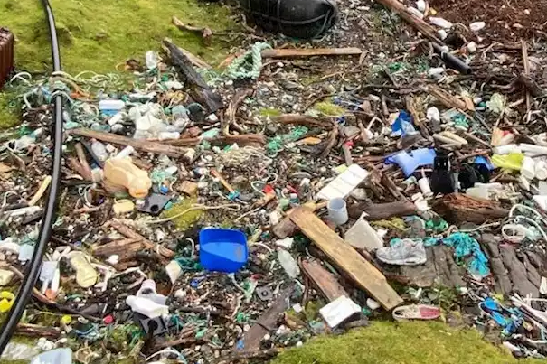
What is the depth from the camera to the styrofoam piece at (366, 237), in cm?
464.5
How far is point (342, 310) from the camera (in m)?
4.070
